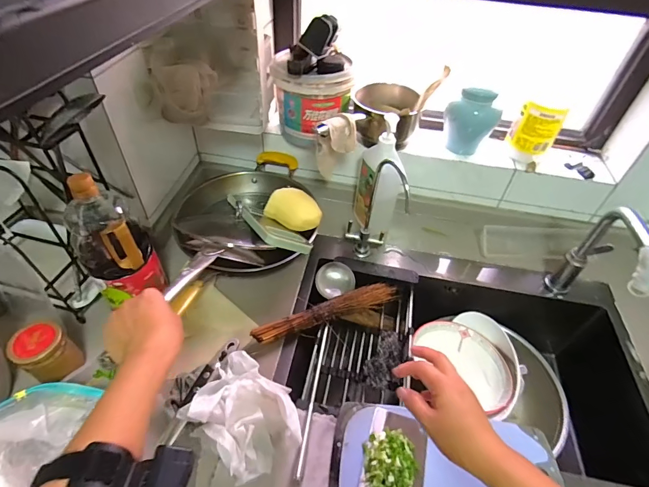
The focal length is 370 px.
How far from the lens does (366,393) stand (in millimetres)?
698

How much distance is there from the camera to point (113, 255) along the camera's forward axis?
0.610 m

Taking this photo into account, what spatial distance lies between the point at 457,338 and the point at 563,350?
29.9 cm

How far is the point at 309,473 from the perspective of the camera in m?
0.538

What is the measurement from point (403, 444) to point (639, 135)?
789mm

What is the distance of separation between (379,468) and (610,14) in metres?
0.983

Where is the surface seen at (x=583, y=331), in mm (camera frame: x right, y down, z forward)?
(586, 199, 840)

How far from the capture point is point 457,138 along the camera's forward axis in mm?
859

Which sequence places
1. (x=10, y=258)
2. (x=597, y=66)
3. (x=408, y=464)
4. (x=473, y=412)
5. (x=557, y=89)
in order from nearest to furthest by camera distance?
1. (x=473, y=412)
2. (x=408, y=464)
3. (x=10, y=258)
4. (x=597, y=66)
5. (x=557, y=89)

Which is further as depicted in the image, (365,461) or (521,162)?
(521,162)

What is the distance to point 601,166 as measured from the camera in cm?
86.7

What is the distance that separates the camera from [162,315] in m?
0.424

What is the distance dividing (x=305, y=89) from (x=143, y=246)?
44.3 cm

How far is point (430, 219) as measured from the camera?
0.948 metres

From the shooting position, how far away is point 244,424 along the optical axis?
51.8 cm

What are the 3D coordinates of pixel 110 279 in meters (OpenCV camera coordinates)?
(-0.360, 0.061, 0.625)

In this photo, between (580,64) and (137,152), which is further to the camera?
(580,64)

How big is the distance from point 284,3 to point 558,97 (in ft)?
2.336

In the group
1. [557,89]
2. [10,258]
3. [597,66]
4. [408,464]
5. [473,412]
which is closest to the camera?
[473,412]

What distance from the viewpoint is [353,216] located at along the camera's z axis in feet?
3.079

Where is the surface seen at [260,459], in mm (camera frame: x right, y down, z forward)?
(-92, 308, 530)

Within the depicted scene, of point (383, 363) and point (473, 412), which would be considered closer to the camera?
point (473, 412)

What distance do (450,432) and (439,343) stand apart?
0.441 meters
